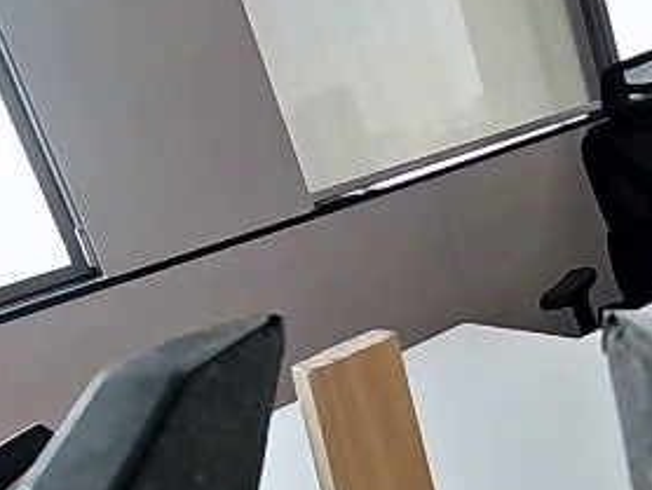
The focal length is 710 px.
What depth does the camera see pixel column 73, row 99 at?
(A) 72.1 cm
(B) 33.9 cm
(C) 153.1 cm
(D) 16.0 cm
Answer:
(C) 153.1 cm
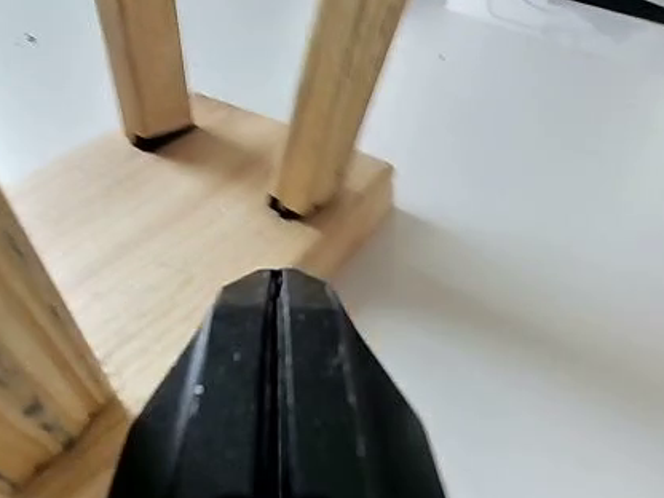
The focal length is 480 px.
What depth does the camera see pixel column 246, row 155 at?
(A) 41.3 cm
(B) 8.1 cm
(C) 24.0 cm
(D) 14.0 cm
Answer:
(C) 24.0 cm
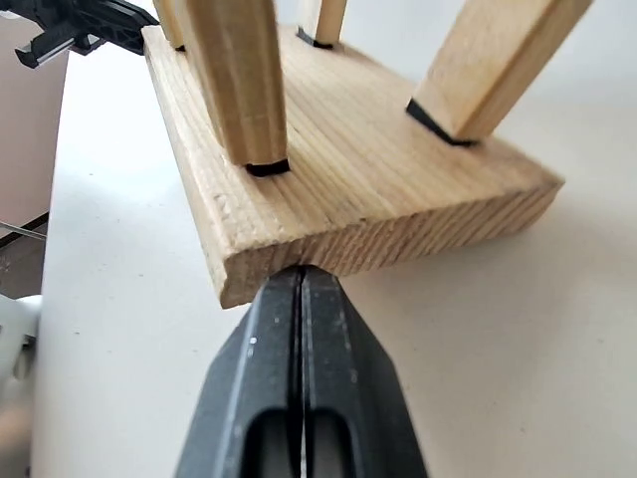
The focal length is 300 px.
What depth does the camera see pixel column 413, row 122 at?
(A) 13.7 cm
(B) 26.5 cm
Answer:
(A) 13.7 cm
